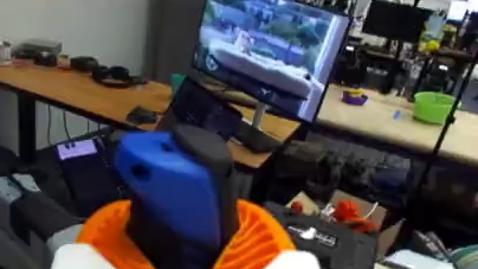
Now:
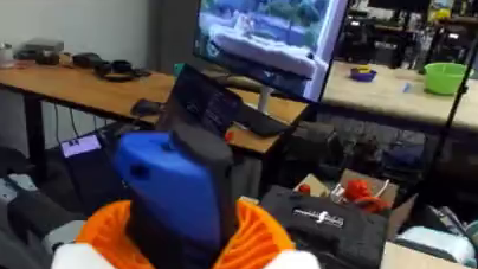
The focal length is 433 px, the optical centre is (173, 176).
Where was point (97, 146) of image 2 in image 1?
[93, 150]
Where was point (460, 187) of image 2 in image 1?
[443, 214]
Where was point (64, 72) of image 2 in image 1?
[61, 74]
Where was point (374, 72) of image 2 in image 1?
[365, 97]
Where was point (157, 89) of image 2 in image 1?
[153, 98]
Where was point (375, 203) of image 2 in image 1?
[364, 224]
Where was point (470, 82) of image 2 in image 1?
[457, 113]
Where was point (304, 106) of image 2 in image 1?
[297, 125]
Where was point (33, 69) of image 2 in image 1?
[30, 69]
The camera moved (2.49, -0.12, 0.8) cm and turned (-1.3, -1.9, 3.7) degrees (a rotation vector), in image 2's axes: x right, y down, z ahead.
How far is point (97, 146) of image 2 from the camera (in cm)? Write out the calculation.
Same point in image 1: (93, 150)
Lens distortion: small
Without the rotation = (93, 150) rotated by (1.3, 1.9, -3.7) degrees = (106, 145)
Parallax in x = 106 − 97 = 9 px, too small to triangulate
Depth ≈ 118.3 cm
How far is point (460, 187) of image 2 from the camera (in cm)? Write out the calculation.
Same point in image 1: (443, 214)
Lens distortion: small
Without the rotation = (443, 214) rotated by (1.3, 1.9, -3.7) degrees = (465, 187)
Parallax in x = 465 − 460 = 5 px, too small to triangulate
Depth ≈ 203.0 cm
